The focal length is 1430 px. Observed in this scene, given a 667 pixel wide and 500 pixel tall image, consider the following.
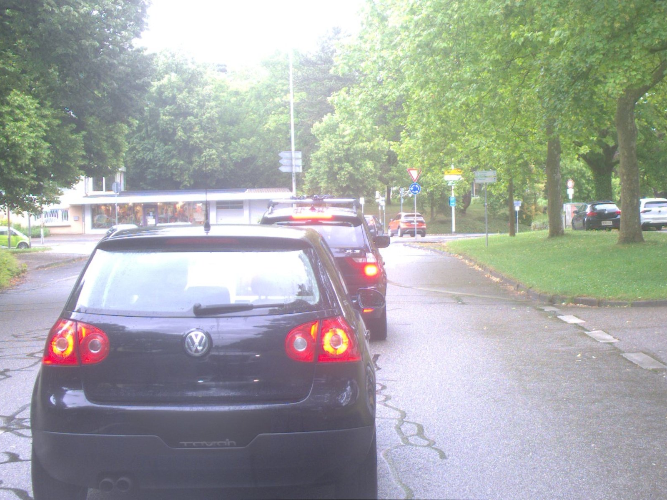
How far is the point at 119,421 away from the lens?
6.50m

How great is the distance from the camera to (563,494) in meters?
8.01

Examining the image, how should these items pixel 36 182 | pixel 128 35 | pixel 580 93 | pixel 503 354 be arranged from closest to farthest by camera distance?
1. pixel 503 354
2. pixel 580 93
3. pixel 128 35
4. pixel 36 182

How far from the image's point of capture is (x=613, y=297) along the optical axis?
2399cm

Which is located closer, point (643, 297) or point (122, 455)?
point (122, 455)

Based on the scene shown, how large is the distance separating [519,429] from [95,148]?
53.7 metres

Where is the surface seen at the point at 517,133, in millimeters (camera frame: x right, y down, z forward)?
(7049, -4425, 54676)

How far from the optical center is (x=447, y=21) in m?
36.3

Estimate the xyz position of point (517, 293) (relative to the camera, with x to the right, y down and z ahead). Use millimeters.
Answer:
(3613, 846, 28064)

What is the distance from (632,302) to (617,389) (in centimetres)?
1121

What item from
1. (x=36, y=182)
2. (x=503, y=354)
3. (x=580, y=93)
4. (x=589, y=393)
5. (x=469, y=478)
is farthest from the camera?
(x=36, y=182)

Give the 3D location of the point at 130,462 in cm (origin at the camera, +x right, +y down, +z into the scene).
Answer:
(-93, 96, 654)

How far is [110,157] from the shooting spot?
219ft

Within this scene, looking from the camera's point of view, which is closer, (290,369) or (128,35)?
(290,369)

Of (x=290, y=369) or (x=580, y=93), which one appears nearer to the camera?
(x=290, y=369)

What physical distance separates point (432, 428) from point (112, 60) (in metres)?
20.6

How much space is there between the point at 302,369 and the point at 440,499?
5.20 feet

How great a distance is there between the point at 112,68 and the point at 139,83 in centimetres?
266

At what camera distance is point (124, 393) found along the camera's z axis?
6561 mm

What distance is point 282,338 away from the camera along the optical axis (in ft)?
21.9

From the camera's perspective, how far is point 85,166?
6015cm

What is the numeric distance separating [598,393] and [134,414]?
6.84 meters

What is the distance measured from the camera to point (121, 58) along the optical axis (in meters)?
29.6
